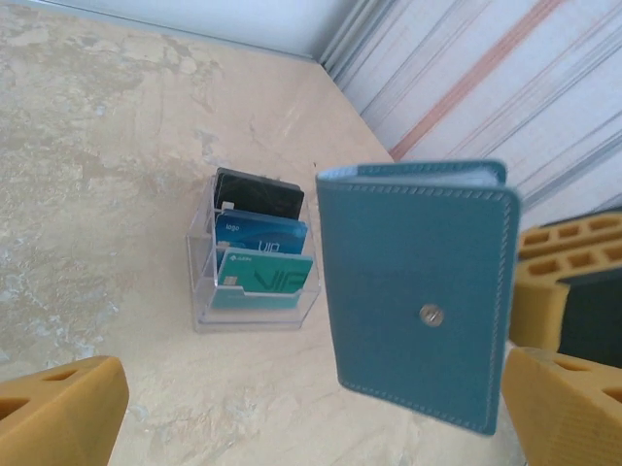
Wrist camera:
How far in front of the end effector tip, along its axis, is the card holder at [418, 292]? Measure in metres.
It's 0.052 m.
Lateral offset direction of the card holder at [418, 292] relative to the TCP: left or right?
Right, judging by the image.
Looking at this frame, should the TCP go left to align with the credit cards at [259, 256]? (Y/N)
Y
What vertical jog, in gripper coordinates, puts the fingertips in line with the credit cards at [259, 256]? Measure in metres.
Go 0.088 m down.
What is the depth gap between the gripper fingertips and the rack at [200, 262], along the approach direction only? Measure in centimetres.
About 22.4 cm.
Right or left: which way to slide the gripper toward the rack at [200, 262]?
Left, I think.
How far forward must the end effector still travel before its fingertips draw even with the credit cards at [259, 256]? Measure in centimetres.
Roughly 20.8 cm.
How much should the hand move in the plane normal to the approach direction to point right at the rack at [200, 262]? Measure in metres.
Shift 0.098 m left and 0.104 m down.
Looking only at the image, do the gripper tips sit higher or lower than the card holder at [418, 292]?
In the image, the gripper tips appear lower than the card holder at [418, 292].
